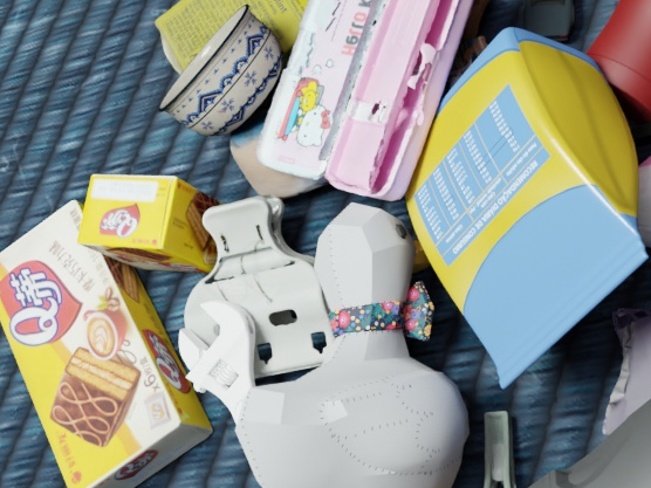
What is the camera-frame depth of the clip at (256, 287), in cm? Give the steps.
Edge pixels: (257, 196), (258, 377)
Real size across the view ≈ 15.0 cm
Size in pixels = √((258 - 257)² + (377 - 196)²) = 181 px
Focal length ≈ 1070 px
Distance = focal length · real size / size in pixels = 1070 · 15.0 / 181 = 88.7 cm
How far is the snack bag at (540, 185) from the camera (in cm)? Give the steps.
Edge pixels: (462, 74), (595, 306)
Real size across the view ≈ 18.9 cm
Size in pixels = √((595 - 462)² + (306 - 74)²) = 267 px
Distance = focal length · real size / size in pixels = 1070 · 18.9 / 267 = 75.7 cm
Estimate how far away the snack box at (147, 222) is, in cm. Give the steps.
Edge pixels: (78, 241), (214, 242)
Real size across the view ≈ 11.5 cm
Size in pixels = √((214 - 78)² + (242 - 241)²) = 136 px
Distance = focal length · real size / size in pixels = 1070 · 11.5 / 136 = 90.5 cm
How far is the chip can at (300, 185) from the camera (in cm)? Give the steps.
Edge pixels: (229, 148), (486, 46)
Real size across the view ≈ 23.1 cm
Size in pixels = √((486 - 229)² + (148 - 46)²) = 277 px
Distance = focal length · real size / size in pixels = 1070 · 23.1 / 277 = 89.2 cm
